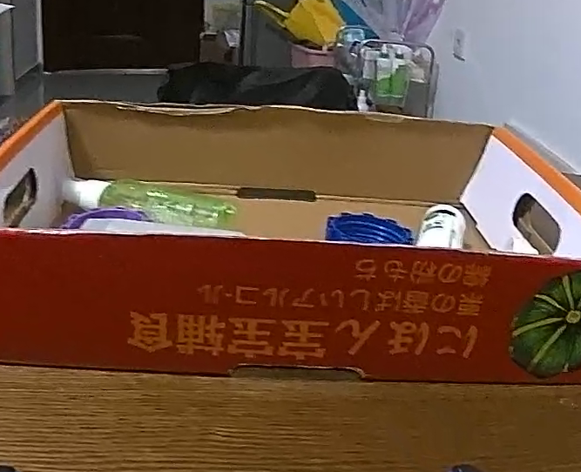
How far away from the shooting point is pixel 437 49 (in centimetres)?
201.9

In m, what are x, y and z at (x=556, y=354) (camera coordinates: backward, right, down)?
(-0.294, 0.130, 0.054)

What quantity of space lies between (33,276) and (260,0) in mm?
2721

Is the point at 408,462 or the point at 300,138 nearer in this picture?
the point at 408,462

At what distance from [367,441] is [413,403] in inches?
1.41

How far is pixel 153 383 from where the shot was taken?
28.0cm

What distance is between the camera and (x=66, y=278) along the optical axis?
0.848 feet

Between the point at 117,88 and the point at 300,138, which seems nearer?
the point at 300,138

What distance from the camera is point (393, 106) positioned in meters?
1.985

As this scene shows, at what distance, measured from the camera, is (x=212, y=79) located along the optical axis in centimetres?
153.8

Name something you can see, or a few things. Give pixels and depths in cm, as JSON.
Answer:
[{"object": "red cardboard box", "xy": [283, 331], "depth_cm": 27.7}]

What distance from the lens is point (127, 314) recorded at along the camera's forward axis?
26.9cm

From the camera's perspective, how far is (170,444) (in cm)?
24.6

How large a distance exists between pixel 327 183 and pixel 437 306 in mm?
231

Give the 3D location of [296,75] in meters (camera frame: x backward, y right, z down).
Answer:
(-1.571, 0.019, -0.395)

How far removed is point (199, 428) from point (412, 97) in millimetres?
1904

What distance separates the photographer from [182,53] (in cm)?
460.5

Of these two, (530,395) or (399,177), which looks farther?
(399,177)
